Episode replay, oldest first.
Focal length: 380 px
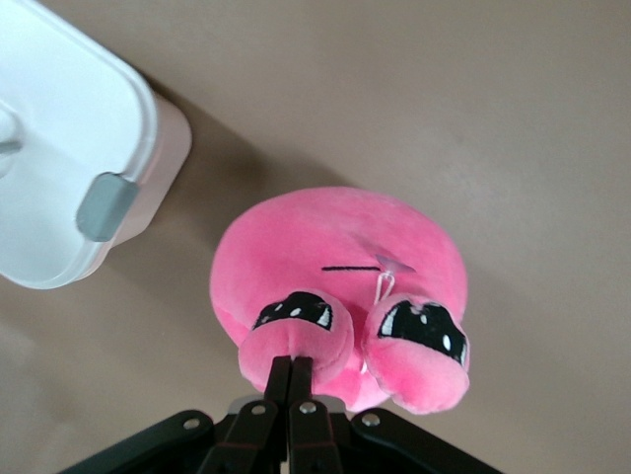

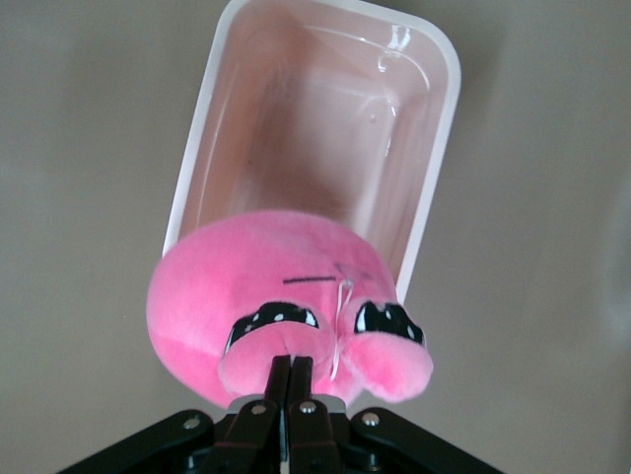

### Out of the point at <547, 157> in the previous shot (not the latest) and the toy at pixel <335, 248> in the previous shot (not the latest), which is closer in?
the toy at pixel <335, 248> in the previous shot (not the latest)

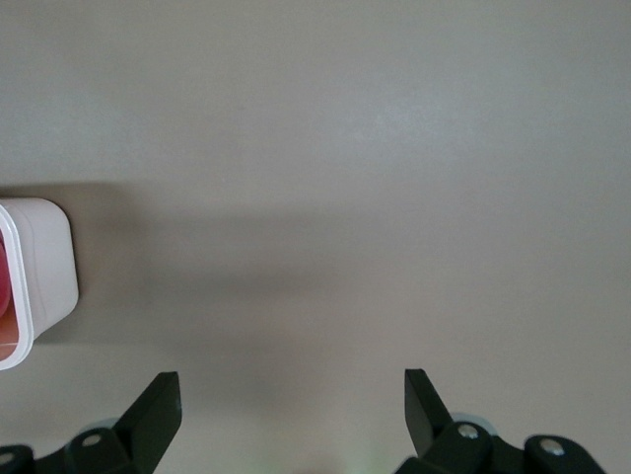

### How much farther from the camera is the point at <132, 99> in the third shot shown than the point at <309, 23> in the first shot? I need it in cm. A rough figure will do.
11cm

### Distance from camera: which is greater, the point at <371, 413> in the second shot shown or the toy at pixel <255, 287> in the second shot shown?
the toy at pixel <255, 287> in the second shot shown

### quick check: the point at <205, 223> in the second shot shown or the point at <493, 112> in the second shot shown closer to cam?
the point at <205, 223> in the second shot shown

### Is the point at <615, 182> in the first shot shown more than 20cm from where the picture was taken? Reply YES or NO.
YES

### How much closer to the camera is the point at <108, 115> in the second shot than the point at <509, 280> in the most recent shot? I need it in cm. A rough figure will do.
9cm

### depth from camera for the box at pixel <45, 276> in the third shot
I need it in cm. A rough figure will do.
53cm

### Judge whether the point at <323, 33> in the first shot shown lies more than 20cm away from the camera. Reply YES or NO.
YES

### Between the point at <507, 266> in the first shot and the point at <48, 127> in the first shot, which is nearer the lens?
the point at <48, 127> in the first shot

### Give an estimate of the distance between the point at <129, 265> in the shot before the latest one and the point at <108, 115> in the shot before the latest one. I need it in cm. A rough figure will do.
20cm

